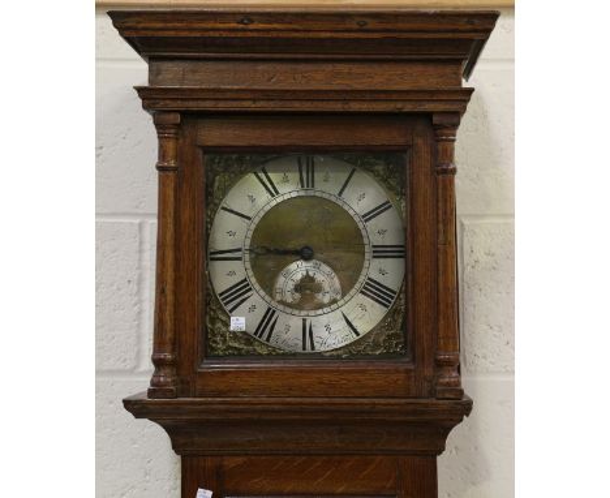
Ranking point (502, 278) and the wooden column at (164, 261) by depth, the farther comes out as point (502, 278).
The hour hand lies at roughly 1.6 m from the camera.
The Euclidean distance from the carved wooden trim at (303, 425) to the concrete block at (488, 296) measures 0.4 m.
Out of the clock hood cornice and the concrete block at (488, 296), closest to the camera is the clock hood cornice.
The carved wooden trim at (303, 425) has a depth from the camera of 1.6 m.
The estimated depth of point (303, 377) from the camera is 1.6 m.
